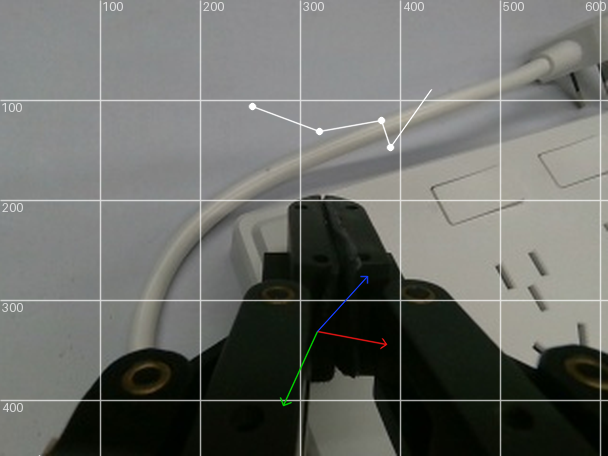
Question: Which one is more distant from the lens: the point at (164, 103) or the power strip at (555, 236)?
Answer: the point at (164, 103)

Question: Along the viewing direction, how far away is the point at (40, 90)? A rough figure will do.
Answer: approximately 15 cm

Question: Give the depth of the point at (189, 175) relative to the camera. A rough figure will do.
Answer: approximately 15 cm

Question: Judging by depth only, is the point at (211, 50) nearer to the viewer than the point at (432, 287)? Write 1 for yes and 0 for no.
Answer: 0

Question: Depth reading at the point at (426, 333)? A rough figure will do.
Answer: approximately 6 cm

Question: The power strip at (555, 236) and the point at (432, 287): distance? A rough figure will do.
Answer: approximately 8 cm

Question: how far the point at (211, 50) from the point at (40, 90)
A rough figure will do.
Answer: approximately 7 cm

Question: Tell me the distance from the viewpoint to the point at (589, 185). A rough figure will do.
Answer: approximately 14 cm

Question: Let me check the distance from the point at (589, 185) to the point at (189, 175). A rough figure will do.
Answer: approximately 14 cm

